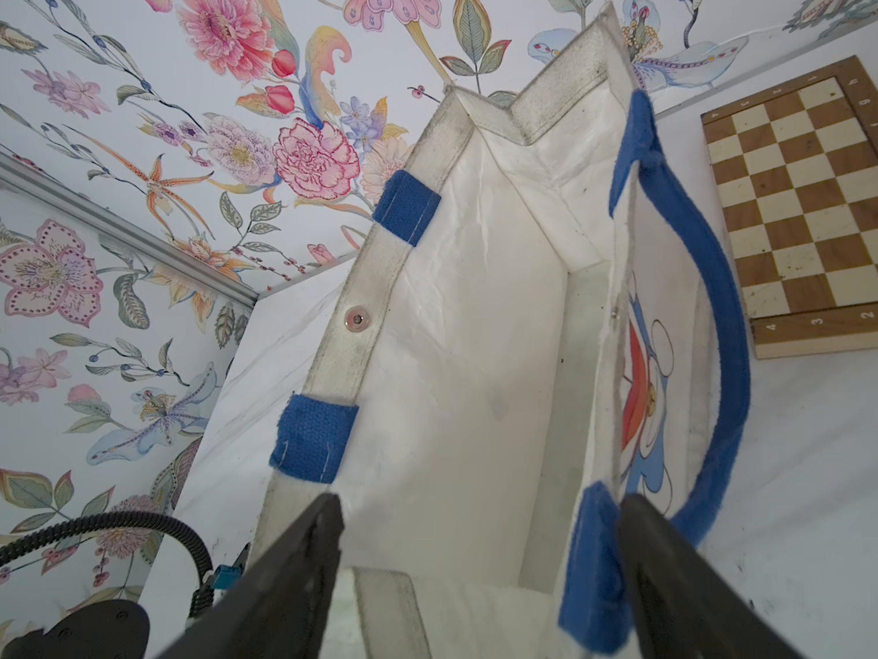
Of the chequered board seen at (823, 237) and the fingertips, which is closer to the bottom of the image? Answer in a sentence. The fingertips are nearer the bottom of the image than the chequered board seen at (823, 237).
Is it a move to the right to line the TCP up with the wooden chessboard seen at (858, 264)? yes
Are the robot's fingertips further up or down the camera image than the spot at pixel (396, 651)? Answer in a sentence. The robot's fingertips are further up in the camera image.
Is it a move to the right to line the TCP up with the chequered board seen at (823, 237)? yes
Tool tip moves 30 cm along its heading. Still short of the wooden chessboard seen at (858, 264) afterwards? no
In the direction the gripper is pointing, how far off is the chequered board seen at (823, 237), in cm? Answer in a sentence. The axial distance from the jaws to the chequered board seen at (823, 237) is 21.4 cm.
